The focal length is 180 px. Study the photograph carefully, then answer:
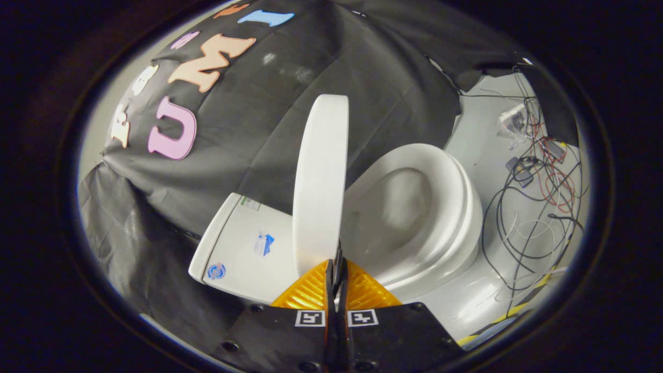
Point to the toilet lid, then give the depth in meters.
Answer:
[321,182], 0.121 meters

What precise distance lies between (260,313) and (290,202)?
2.208ft

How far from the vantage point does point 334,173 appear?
0.12 metres

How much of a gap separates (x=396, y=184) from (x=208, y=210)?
75.3 cm

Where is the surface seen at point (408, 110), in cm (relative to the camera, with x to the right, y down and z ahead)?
(32.1, -37.7, 63.2)

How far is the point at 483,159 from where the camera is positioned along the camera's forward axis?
0.47 metres

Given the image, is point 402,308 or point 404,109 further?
point 404,109

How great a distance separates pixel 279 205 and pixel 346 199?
38.1cm

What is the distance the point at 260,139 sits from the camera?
2.036ft

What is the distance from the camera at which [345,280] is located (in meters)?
0.10

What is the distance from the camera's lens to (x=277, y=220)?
0.50m

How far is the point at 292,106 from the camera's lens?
0.60 metres

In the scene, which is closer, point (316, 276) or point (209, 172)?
point (316, 276)

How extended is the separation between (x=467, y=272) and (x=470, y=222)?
0.38 metres

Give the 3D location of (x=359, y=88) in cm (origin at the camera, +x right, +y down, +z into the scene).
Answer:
(10.9, -46.4, 60.5)

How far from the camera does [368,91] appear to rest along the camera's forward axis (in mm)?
611

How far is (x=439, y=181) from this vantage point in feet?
0.71

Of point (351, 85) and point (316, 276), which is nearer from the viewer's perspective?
point (316, 276)
